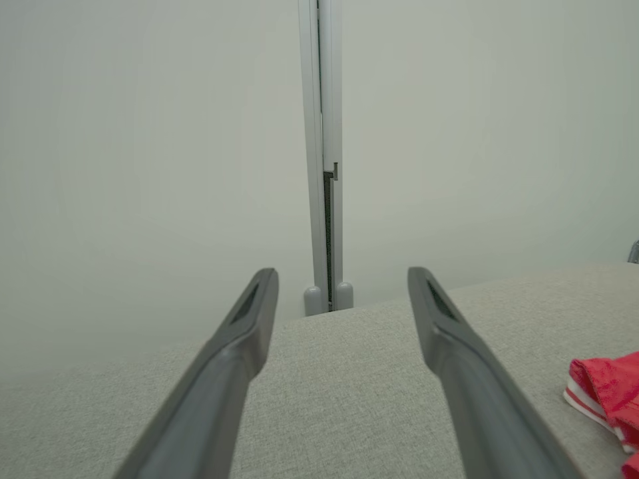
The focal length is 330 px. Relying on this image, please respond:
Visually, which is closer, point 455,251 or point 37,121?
point 37,121

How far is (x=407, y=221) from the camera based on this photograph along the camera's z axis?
0.722m

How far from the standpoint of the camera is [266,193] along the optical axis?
0.641 meters

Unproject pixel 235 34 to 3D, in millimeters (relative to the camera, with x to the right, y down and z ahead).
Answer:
(-136, -334, 551)

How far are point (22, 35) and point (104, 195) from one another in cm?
24.8

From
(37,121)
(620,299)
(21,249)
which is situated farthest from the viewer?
(21,249)

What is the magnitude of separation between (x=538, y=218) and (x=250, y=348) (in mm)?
936

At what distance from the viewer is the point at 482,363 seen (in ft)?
0.222

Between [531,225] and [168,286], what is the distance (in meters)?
0.872

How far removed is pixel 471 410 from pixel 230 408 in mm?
50

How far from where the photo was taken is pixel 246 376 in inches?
2.98

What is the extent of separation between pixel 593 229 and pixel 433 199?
0.553 meters

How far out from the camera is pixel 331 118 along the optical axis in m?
0.623

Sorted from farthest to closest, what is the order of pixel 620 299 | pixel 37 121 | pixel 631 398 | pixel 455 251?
pixel 455 251
pixel 37 121
pixel 620 299
pixel 631 398

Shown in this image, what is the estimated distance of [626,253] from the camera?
3.004ft

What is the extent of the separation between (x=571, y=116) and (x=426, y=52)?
1.365 ft

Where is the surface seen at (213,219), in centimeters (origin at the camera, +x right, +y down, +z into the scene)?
(-19.6, -3.7, 63.4)

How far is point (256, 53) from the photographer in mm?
565

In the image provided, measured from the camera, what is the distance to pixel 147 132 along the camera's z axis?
566 mm

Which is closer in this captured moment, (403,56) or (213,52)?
(213,52)

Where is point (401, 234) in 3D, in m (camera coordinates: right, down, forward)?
(0.188, -0.012, 0.731)

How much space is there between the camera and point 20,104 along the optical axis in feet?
1.692

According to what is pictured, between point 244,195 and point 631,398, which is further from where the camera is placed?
point 244,195
